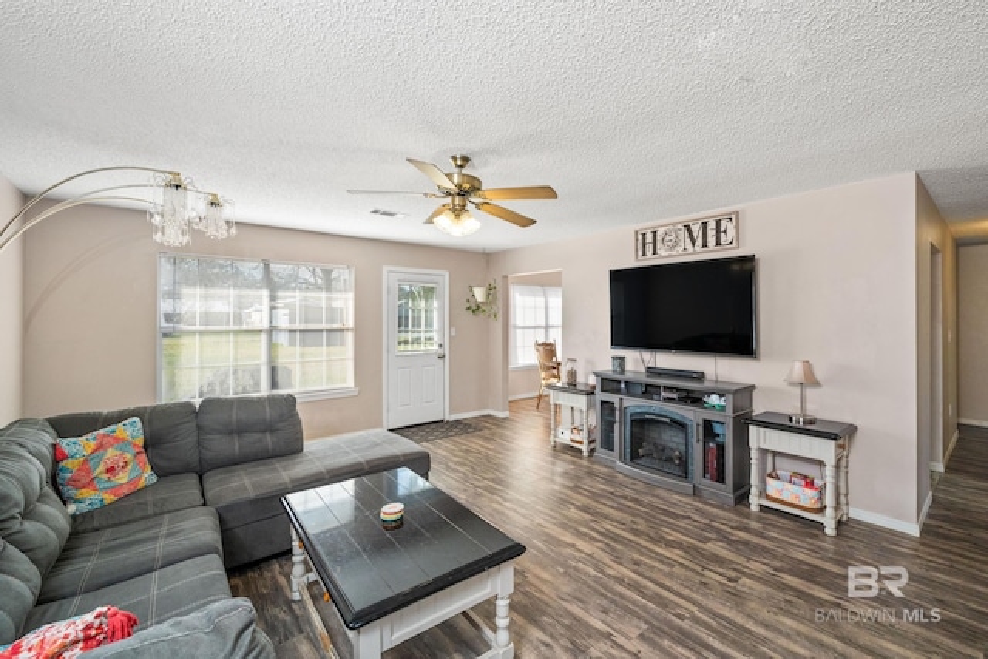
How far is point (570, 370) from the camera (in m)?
4.924
